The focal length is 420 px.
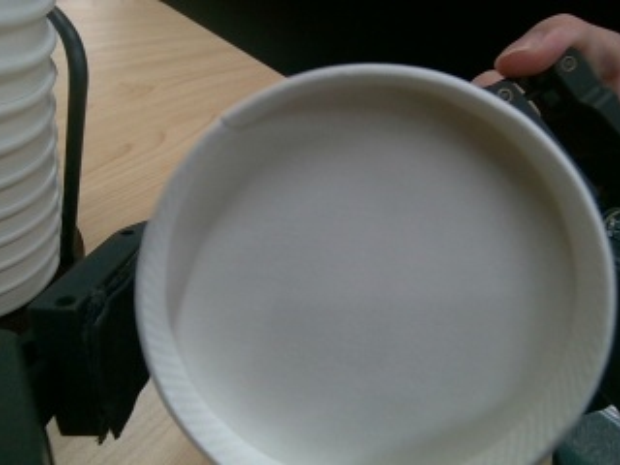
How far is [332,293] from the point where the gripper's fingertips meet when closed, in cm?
3.7

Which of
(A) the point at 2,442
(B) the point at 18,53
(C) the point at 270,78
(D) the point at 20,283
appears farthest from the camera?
(C) the point at 270,78

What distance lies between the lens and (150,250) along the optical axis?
2.88 inches

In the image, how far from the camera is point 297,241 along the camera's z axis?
0.08 meters

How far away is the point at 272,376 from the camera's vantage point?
3.08 inches

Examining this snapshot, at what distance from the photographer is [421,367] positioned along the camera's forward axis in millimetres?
77

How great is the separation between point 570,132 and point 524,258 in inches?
3.82

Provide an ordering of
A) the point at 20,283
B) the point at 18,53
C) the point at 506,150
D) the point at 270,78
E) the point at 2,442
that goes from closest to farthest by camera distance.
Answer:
the point at 2,442 < the point at 506,150 < the point at 18,53 < the point at 20,283 < the point at 270,78

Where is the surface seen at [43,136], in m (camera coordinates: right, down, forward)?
(-0.103, -0.037, 0.162)

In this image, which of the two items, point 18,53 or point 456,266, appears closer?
point 456,266

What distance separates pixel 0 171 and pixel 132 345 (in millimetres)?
111

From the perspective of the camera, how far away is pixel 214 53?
49.6 centimetres

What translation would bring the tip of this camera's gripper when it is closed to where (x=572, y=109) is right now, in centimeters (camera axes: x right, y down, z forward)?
(7.8, -4.9, 2.6)

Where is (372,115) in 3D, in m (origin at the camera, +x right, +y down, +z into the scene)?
(0.011, -0.020, 0.072)

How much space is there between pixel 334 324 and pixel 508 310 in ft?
0.10

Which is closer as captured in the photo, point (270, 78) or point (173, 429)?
point (173, 429)

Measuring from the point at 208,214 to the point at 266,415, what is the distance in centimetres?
3.9

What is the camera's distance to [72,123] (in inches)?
6.67

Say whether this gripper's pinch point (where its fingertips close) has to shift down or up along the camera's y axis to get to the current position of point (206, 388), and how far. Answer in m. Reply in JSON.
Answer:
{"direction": "down", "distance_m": 0.021}

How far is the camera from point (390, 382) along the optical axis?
77mm

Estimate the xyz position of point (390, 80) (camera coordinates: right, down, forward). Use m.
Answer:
(0.013, -0.024, 0.067)

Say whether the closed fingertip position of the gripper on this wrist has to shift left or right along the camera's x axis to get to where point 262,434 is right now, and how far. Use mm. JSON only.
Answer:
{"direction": "left", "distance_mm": 18}

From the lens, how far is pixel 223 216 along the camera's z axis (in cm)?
7.7

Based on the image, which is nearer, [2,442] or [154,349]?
[2,442]

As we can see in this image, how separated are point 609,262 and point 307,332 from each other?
52 mm

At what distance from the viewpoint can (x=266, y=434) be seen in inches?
3.01
